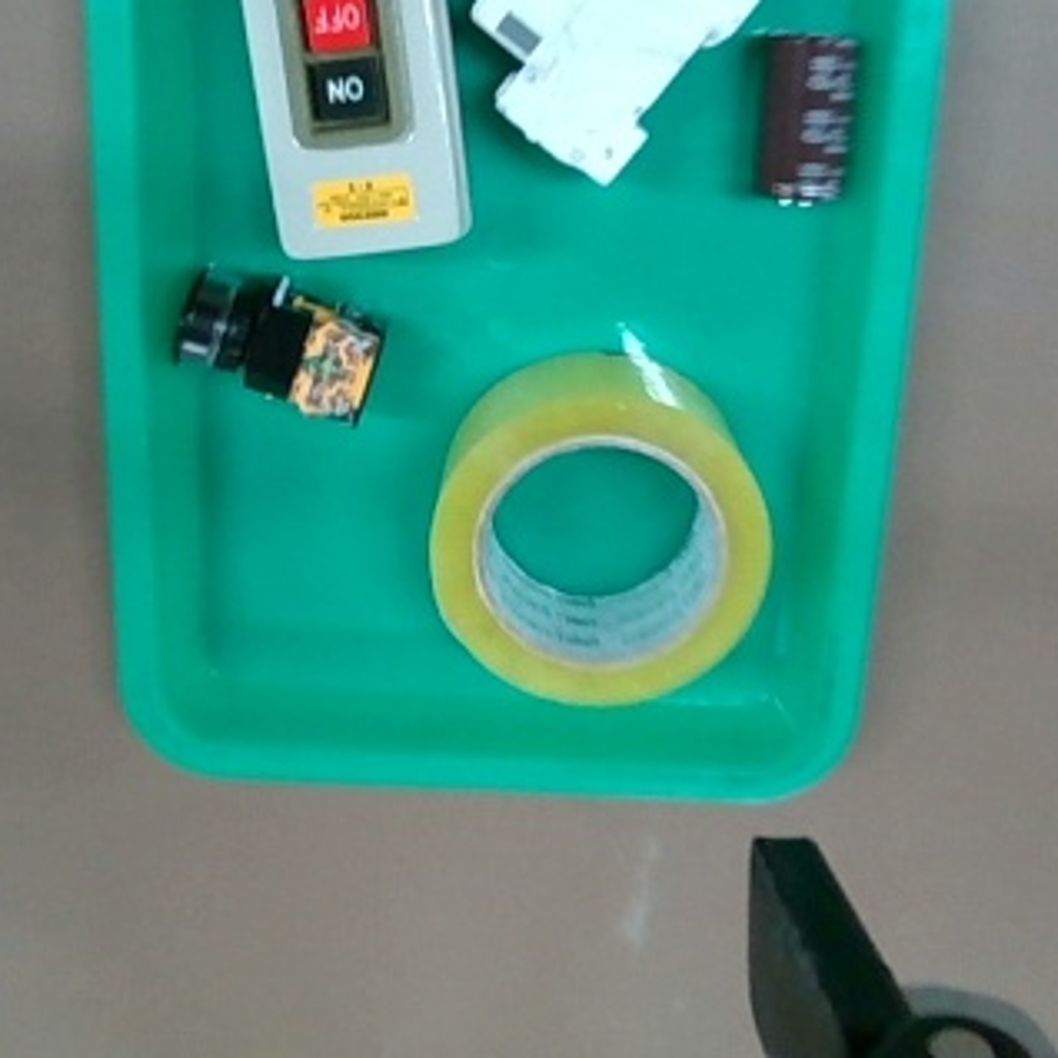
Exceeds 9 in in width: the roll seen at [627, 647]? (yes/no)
No.

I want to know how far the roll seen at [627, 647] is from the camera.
It's 436 mm away.

